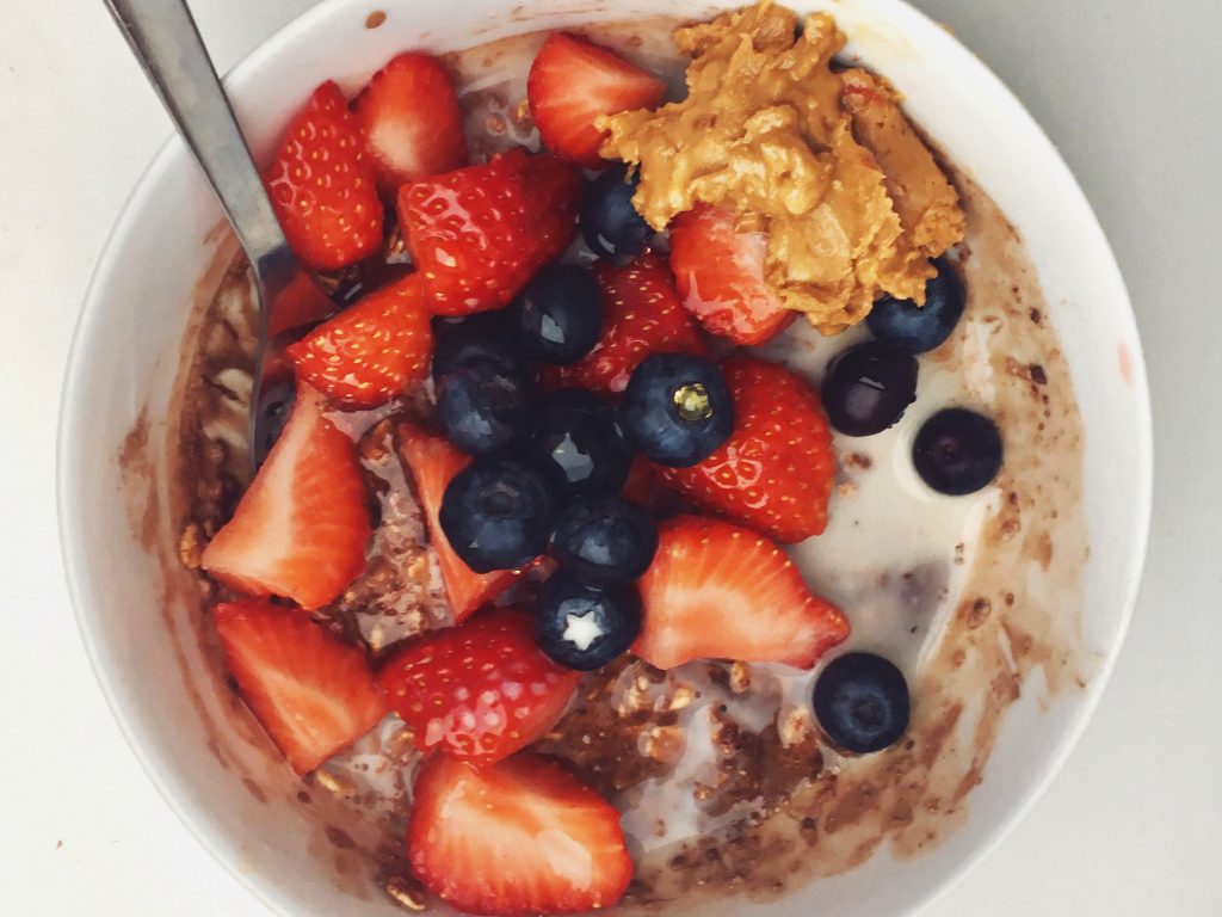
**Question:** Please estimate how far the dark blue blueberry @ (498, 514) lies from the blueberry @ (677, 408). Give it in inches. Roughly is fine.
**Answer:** It comes to 1 inch.

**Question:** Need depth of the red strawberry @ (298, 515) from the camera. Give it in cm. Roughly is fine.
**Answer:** 24 centimeters, roughly.

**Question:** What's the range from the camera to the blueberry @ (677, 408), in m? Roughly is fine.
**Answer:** It's roughly 0.23 meters from the lens.

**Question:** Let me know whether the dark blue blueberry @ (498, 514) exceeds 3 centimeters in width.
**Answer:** nope

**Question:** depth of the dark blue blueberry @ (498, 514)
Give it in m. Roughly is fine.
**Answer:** Around 0.23 meters.

